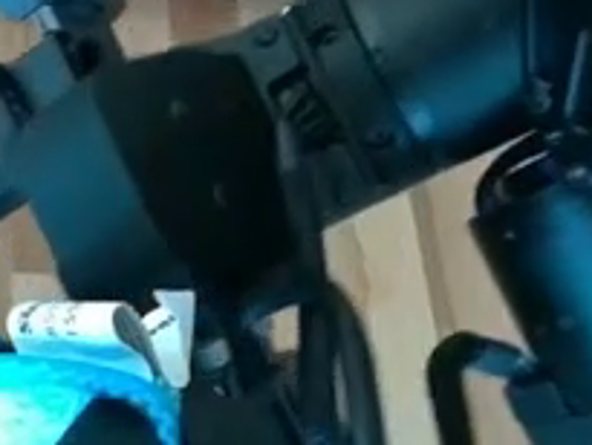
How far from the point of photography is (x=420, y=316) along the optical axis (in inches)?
19.96

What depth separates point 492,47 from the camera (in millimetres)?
225

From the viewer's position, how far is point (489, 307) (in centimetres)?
52.6

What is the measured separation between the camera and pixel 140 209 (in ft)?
0.653

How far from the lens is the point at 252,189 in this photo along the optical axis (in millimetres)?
224

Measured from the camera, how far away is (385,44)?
0.768 ft

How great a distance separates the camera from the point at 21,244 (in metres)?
0.443

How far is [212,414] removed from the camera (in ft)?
0.303

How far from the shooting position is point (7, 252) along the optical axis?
43.8cm
